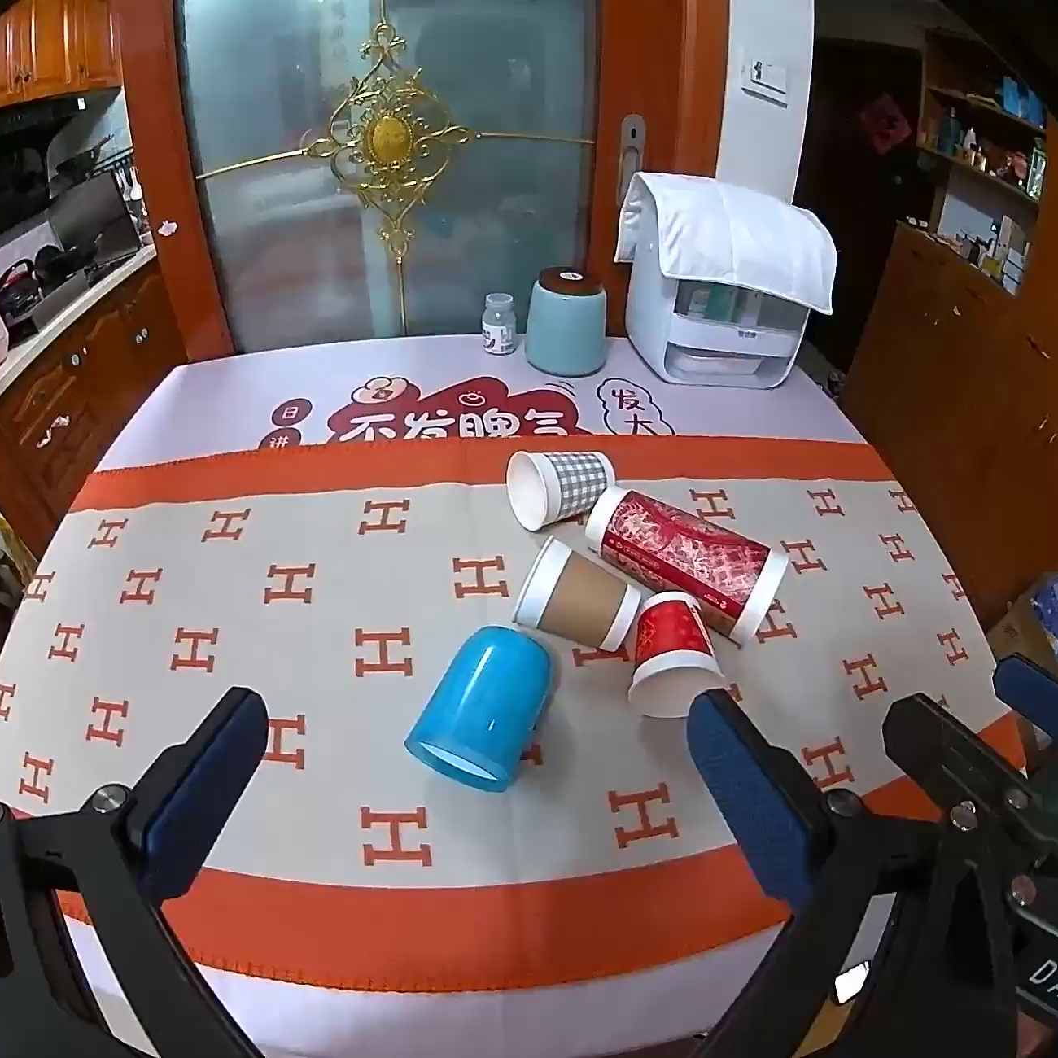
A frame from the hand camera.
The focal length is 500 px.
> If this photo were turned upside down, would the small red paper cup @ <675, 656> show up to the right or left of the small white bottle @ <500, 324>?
left
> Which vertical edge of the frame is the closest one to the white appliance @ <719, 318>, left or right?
right
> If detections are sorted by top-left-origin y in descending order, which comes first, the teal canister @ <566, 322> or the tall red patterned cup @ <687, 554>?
the tall red patterned cup
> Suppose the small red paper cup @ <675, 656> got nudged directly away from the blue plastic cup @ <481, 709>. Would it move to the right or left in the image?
right
